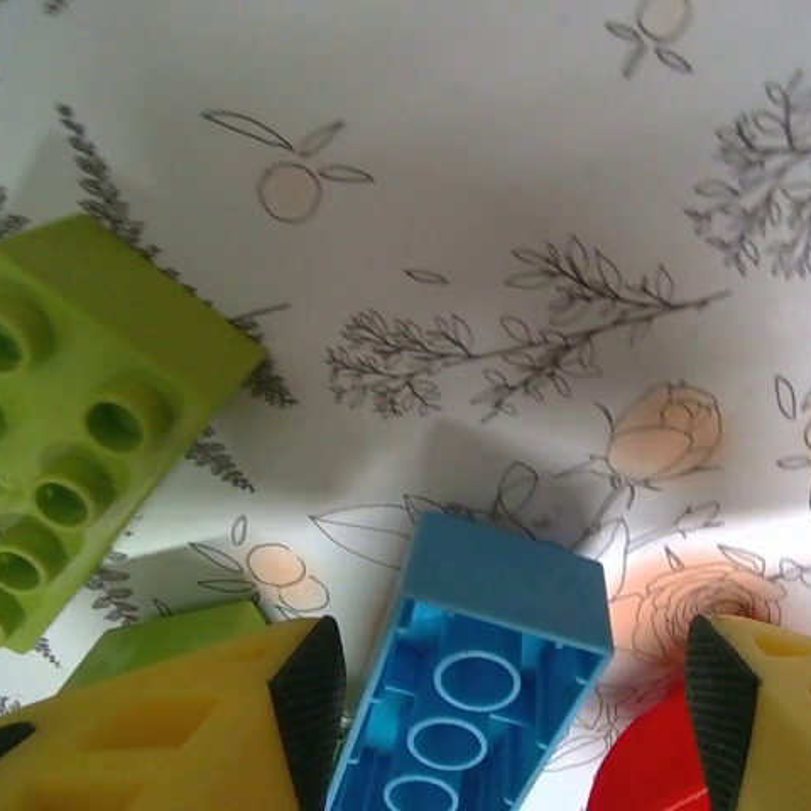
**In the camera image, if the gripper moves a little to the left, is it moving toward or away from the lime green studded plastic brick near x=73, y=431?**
toward

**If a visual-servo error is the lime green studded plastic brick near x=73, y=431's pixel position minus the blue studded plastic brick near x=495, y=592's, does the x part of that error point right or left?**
left

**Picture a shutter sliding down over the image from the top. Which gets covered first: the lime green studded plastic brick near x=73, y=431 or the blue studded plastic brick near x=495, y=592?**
the lime green studded plastic brick

